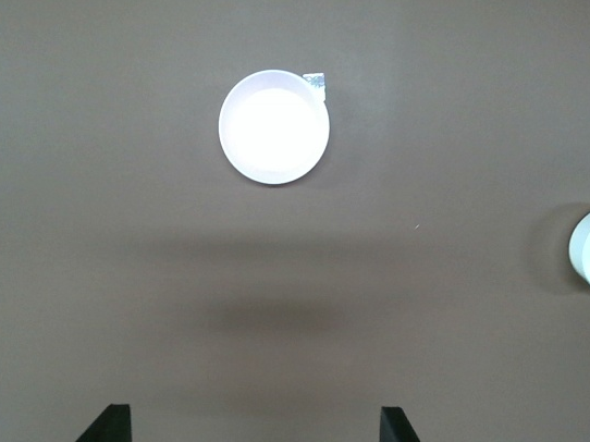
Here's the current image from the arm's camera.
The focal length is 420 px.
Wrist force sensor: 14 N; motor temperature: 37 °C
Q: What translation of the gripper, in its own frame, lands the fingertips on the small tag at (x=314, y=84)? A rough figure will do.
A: right: 4cm, up: 23cm, forward: 33cm
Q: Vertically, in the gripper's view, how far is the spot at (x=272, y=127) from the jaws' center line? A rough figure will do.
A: up: 18cm
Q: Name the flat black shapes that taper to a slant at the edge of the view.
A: gripper fingertips
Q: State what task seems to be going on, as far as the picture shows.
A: unclear, perhaps reaching for an object
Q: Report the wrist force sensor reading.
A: 14 N
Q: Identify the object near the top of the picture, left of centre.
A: It is a round white dish or lid with a small shiny tab at its edge.
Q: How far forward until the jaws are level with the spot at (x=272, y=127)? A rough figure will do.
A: around 34cm
